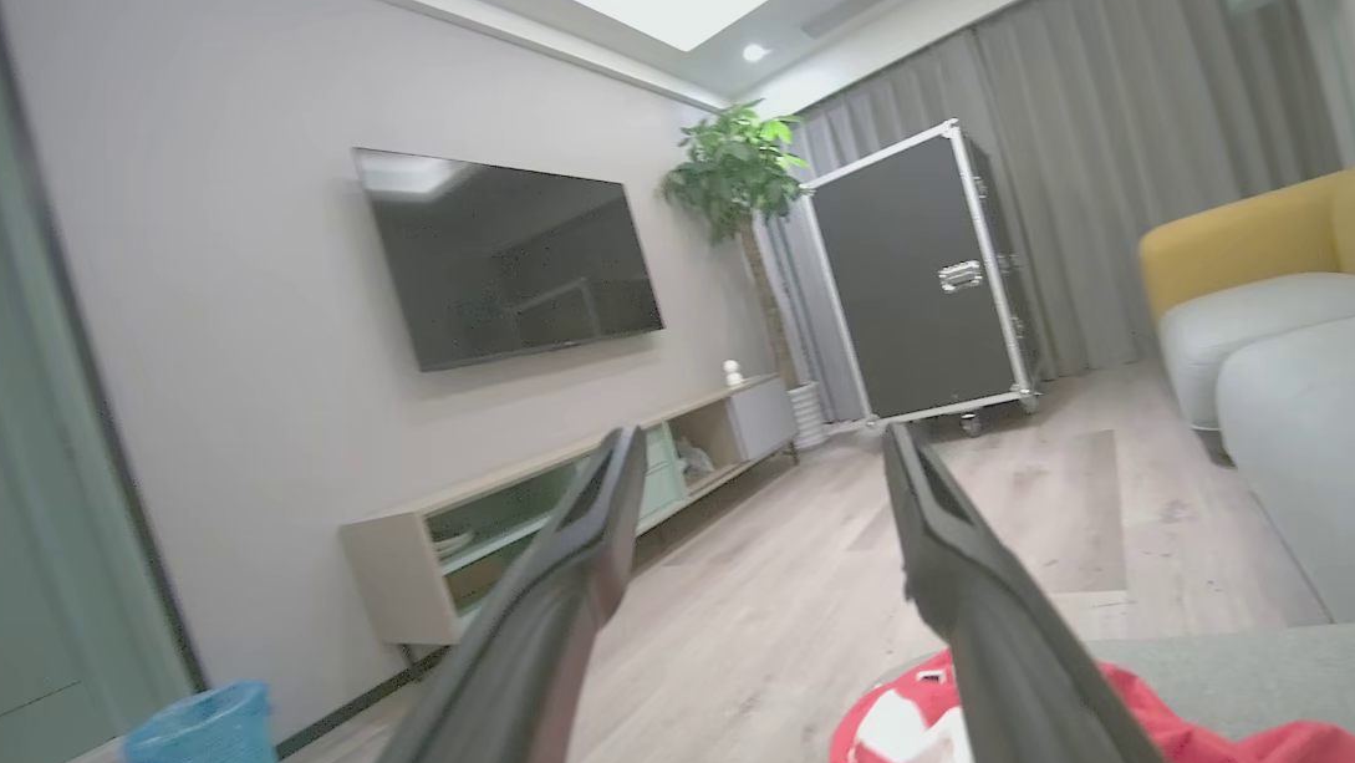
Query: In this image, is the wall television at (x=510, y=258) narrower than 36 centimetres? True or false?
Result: false
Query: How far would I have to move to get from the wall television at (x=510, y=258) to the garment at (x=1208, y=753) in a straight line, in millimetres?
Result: ~2396 millimetres
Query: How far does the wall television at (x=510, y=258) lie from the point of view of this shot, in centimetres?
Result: ~225.3 centimetres
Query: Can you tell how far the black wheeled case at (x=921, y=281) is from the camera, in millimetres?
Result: ~2632 millimetres
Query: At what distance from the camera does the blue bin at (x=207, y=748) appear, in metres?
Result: ~1.203 metres
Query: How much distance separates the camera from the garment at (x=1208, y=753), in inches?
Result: ~9.0 inches
